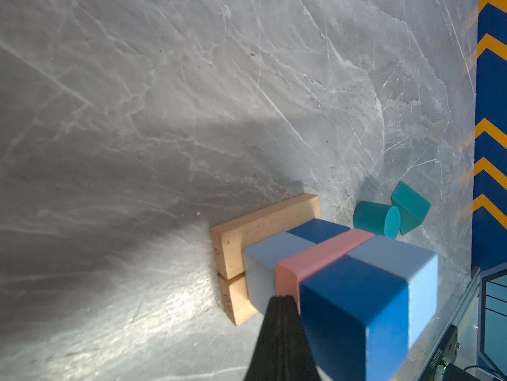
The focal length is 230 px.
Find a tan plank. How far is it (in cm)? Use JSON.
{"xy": [238, 308], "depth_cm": 12.9}
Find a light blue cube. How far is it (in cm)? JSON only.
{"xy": [409, 262], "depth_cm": 10.1}
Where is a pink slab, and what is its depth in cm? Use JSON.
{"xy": [296, 268], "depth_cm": 9.9}
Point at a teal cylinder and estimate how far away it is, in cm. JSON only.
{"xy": [377, 218], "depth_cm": 20.3}
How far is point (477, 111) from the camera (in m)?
0.532
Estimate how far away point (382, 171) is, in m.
0.249
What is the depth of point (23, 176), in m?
0.085
